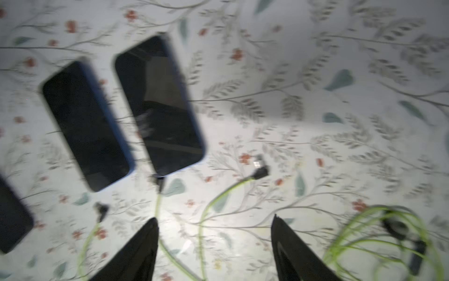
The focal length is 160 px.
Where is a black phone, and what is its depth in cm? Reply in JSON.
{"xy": [72, 92], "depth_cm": 19.7}
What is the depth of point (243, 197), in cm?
19.1
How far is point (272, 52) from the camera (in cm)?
17.7
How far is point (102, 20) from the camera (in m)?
0.194
